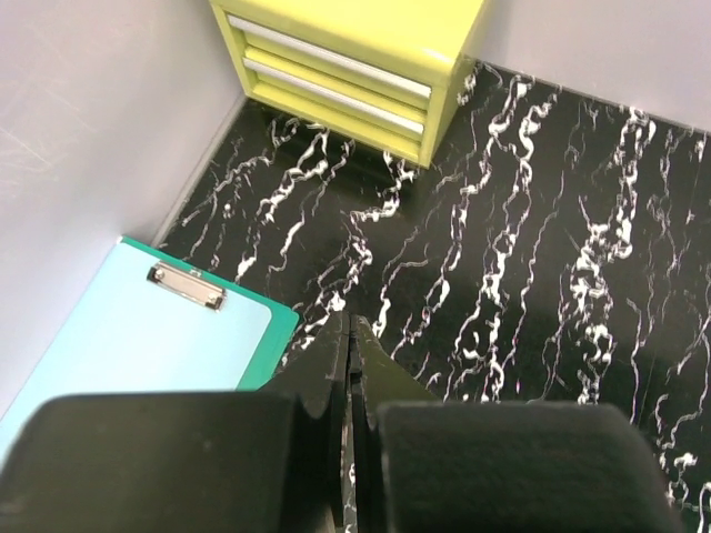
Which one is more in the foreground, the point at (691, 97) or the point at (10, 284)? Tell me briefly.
Looks like the point at (10, 284).
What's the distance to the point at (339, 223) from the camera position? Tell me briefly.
541 mm or so.
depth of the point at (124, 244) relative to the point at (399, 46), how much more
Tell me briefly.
130 mm behind.
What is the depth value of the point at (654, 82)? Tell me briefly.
It's roughly 533 mm from the lens.
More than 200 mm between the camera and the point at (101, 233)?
yes
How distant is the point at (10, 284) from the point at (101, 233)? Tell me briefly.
Best guess: 108 mm.
